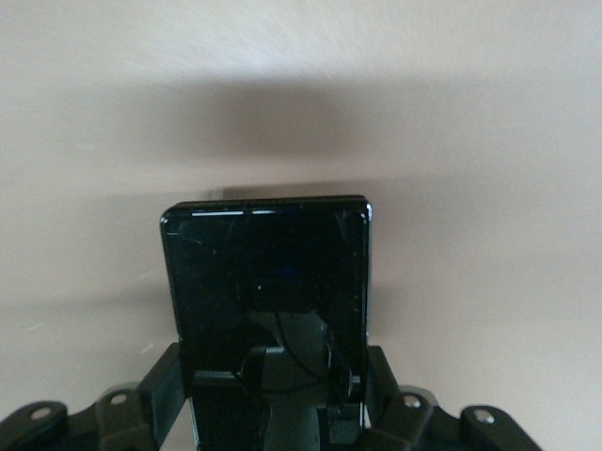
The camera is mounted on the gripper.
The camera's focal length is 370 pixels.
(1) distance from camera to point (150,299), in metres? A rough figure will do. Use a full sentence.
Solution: From where the picture was taken, point (150,299) is about 0.18 m away.
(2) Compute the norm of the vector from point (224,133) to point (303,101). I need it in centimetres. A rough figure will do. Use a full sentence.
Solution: The direct distance between point (224,133) and point (303,101) works out to 4 cm.
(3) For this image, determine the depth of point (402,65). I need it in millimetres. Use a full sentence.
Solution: The range from the camera to point (402,65) is 148 mm.
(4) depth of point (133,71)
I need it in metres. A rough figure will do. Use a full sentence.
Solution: The range from the camera to point (133,71) is 0.14 m.
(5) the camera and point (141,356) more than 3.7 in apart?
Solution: Yes
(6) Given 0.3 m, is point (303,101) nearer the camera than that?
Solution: Yes
